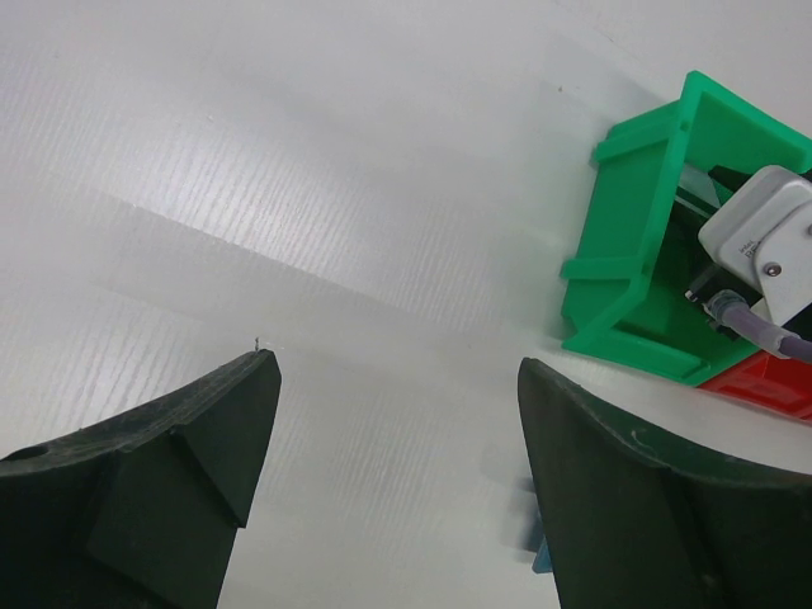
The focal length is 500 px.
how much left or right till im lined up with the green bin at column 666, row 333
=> Right 20.3 cm.
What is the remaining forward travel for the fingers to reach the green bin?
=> 15.0 cm.
